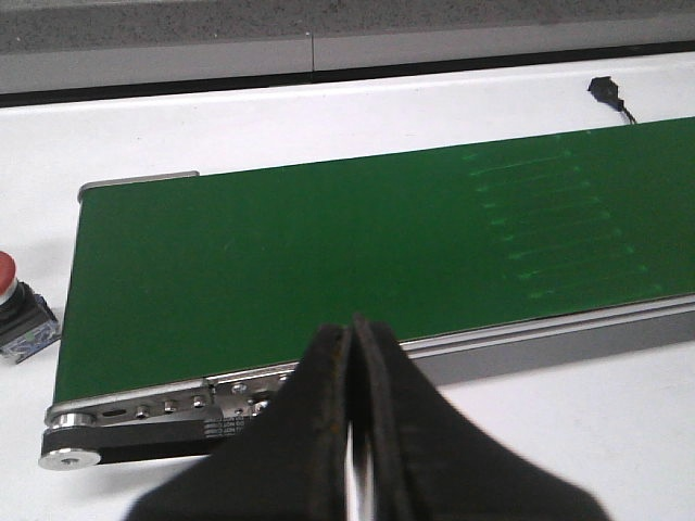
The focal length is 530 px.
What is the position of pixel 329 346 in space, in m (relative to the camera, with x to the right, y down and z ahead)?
(-0.004, 0.021, 0.100)

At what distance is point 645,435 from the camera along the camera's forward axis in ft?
1.106

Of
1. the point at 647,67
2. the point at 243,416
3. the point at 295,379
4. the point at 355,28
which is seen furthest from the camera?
the point at 647,67

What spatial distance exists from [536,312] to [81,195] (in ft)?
0.978

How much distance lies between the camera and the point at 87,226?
339 mm

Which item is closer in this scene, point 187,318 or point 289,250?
point 187,318

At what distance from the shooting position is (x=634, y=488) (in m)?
0.318

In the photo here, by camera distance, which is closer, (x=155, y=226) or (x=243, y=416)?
(x=243, y=416)

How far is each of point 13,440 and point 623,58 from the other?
0.654m

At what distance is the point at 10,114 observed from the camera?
501mm

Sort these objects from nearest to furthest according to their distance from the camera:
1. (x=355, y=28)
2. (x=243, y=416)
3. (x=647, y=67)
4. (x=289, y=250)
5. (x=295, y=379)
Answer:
(x=295, y=379), (x=243, y=416), (x=289, y=250), (x=355, y=28), (x=647, y=67)

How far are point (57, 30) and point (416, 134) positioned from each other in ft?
1.070

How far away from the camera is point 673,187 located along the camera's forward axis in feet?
1.227

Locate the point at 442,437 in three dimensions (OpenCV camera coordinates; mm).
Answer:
(12, 26, 69)

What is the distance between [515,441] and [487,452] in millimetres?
300

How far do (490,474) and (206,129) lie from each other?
47.8 centimetres

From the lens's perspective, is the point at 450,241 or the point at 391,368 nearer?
the point at 391,368

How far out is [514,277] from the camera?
1.064 feet

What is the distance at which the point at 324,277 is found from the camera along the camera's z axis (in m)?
0.321

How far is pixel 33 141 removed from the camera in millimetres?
479

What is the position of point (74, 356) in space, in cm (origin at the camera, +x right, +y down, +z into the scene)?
(-14.5, 6.4, 28.5)

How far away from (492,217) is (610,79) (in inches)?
12.44

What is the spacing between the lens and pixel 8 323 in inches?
12.97
